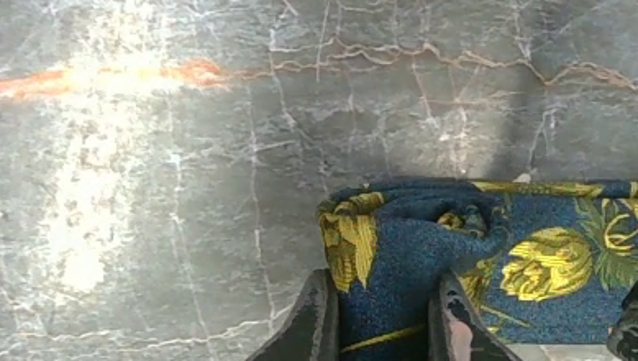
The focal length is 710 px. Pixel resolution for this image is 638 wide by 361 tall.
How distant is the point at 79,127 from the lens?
6.74 inches

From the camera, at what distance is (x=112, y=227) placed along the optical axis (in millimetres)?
176

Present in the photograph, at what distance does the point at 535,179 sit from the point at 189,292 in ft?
0.31

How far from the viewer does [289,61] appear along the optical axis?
17.2cm

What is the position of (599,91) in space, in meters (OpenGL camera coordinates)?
(0.074, 0.024, -0.180)

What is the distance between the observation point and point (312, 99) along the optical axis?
0.572 ft

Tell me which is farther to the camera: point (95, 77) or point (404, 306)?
point (95, 77)

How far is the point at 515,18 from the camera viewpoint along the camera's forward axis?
0.573ft

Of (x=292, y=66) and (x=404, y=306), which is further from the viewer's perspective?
(x=292, y=66)

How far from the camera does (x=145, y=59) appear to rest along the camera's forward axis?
169mm

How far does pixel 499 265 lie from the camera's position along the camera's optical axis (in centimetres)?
17.8

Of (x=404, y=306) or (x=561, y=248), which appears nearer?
(x=404, y=306)

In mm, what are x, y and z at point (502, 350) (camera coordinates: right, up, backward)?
(26, -24, -97)

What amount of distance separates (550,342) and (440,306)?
0.284ft

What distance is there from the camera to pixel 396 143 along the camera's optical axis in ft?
0.58

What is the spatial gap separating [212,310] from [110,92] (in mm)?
59

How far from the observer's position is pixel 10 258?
0.576ft

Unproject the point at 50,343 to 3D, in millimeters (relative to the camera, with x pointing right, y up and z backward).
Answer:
(-65, -40, -181)

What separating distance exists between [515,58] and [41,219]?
0.399 feet

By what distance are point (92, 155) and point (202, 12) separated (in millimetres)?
42

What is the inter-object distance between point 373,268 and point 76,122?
0.09 meters
